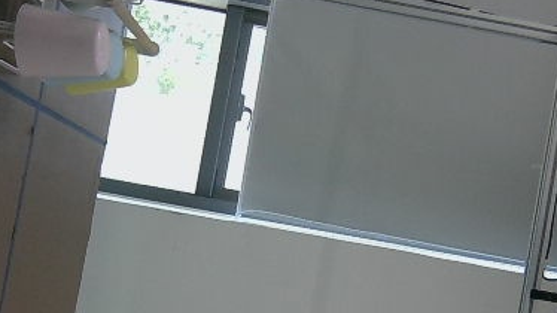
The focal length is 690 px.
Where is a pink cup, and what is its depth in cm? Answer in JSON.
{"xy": [57, 43], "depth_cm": 71.4}
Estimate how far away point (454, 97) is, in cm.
260.6
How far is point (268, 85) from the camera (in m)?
2.59
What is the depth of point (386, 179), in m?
2.61
